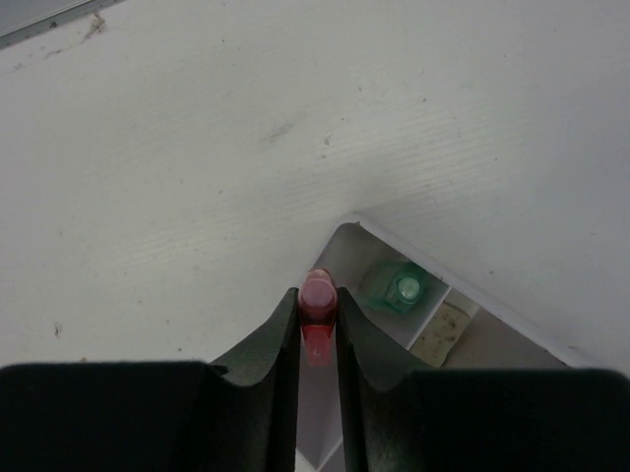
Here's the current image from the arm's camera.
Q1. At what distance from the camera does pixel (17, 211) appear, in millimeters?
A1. around 253 millimeters

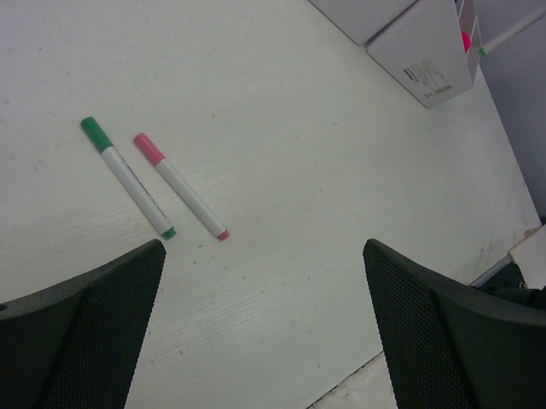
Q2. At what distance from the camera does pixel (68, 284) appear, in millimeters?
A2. around 95 millimeters

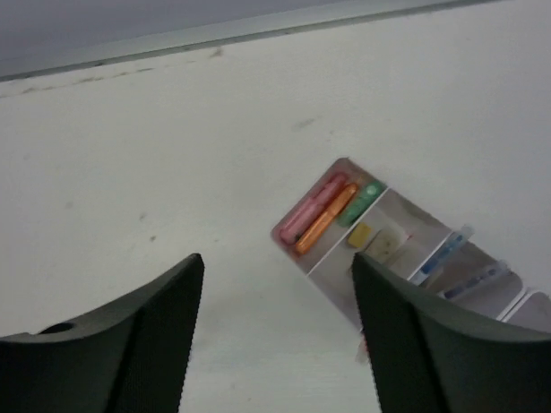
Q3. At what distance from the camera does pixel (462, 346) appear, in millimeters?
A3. around 59 millimeters

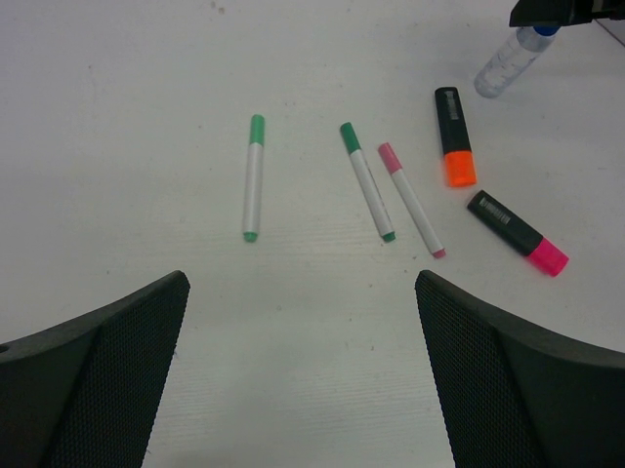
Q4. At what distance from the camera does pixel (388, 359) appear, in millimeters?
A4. around 341 millimeters

